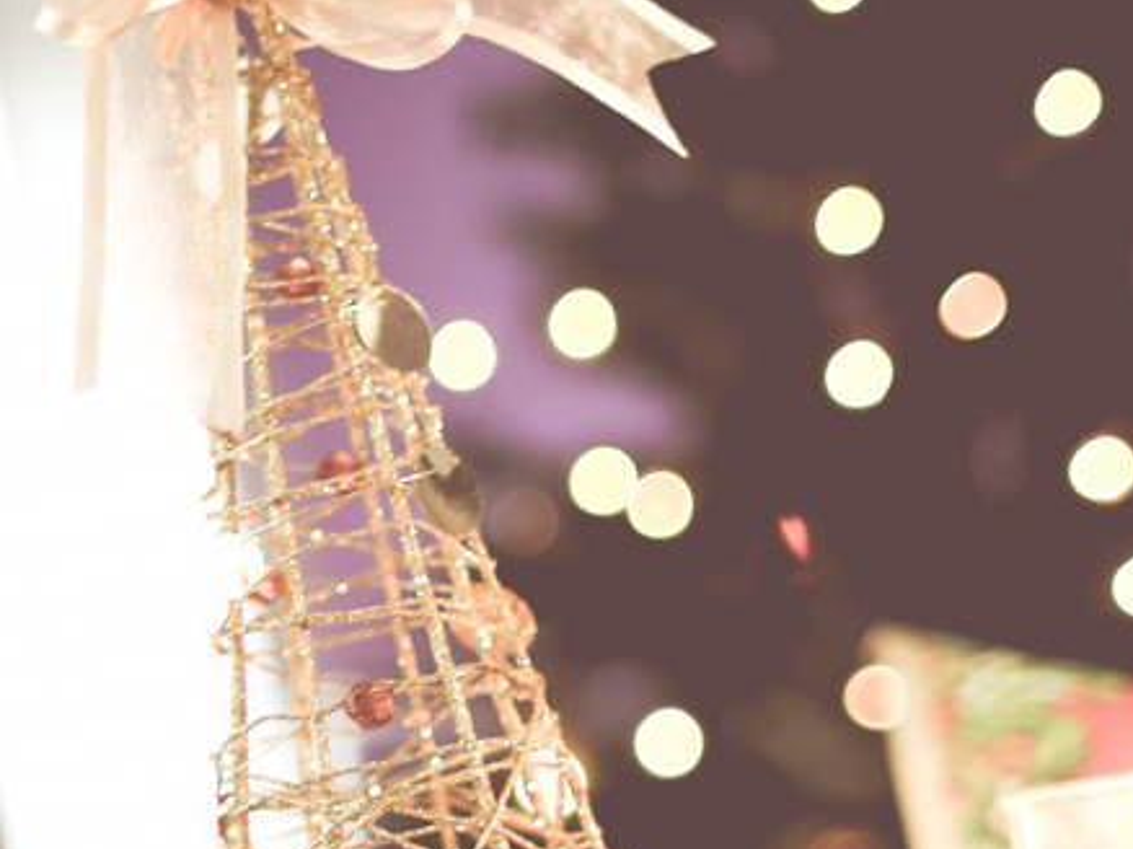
Estimate the real-world distance between the ribbon tail located at <172, 218> and the sheer pink bow located at <195, 94>. Answer in centimeters. No need to be exact. Answer in a sentence.
distance from the ribbon tail located at <172, 218> to the sheer pink bow located at <195, 94> is roughly 2 centimetres

